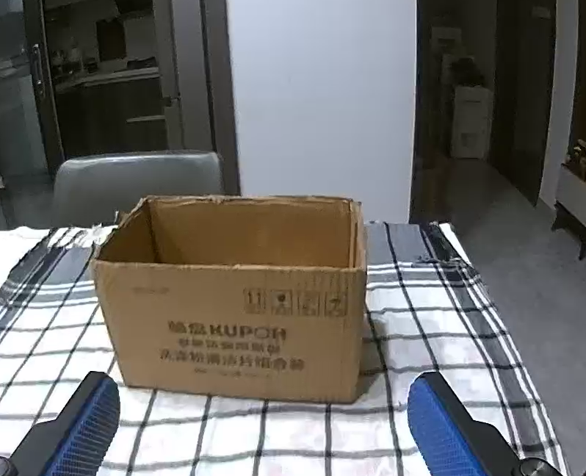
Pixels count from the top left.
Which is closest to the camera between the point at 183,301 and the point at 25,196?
the point at 183,301
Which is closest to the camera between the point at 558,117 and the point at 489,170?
the point at 558,117
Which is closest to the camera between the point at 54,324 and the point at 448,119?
the point at 54,324
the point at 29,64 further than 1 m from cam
yes
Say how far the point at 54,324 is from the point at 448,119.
3.38 m
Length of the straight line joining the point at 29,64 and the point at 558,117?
2.70 m
